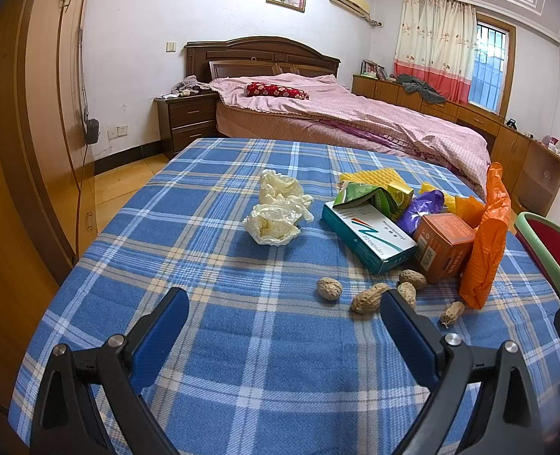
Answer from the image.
<question>Guess how far pixel x=224, y=50 is from the lens. Say it as you would aloud.</question>
<answer>five feet</answer>
<question>Pixel x=450, y=278 to pixel x=224, y=50, how far? Say it as you would aloud.</question>
<answer>eight feet</answer>
<question>Is it the case that pixel x=450, y=278 is closer to the camera than pixel x=404, y=94? Write 1 for yes and 0 for no.</question>
<answer>1</answer>
